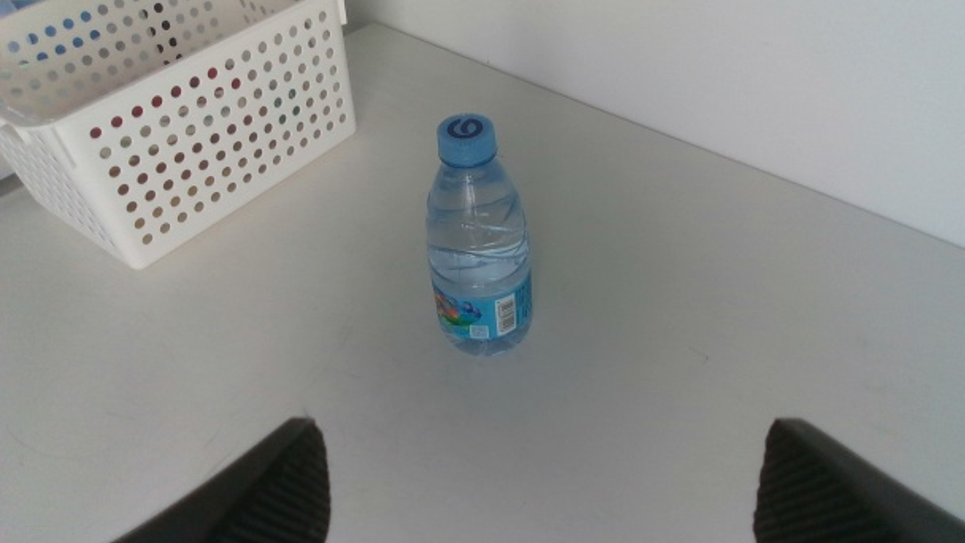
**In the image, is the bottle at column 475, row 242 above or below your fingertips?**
In the image, the bottle at column 475, row 242 is above the fingertips.

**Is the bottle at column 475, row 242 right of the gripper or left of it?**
My answer: left.

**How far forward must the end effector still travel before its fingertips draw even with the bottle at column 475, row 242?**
29.3 centimeters forward.

